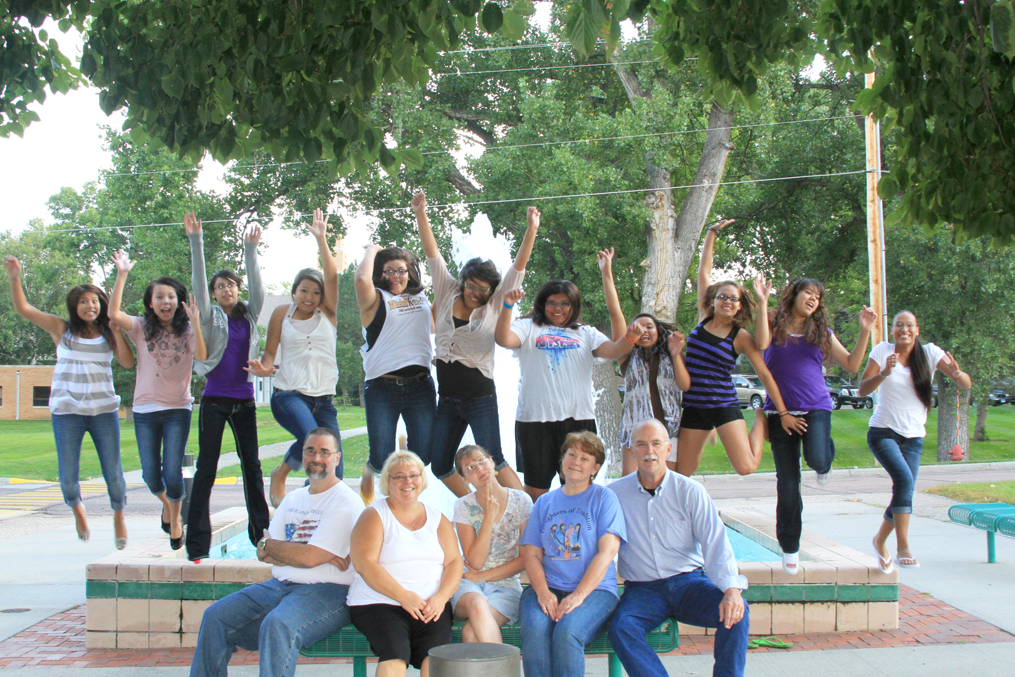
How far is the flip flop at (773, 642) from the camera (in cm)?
487.1
